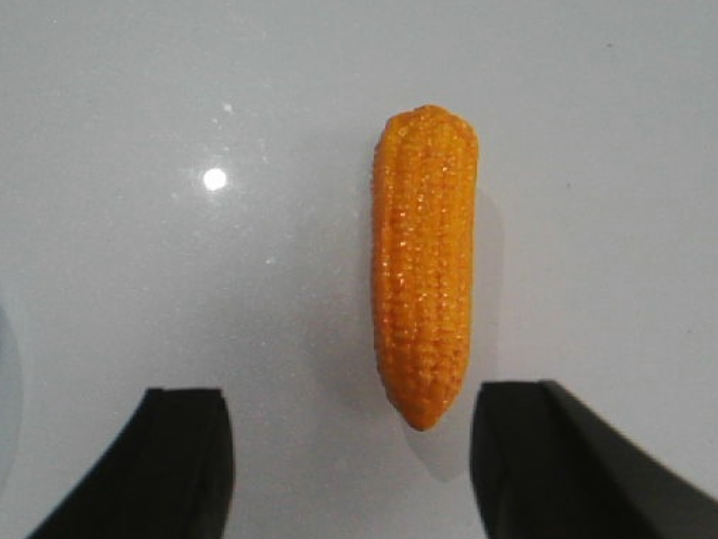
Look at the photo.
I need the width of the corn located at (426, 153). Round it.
Roughly 4 centimetres.
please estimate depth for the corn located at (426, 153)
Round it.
The depth is 28 centimetres.
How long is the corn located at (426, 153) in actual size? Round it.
That's around 13 centimetres.
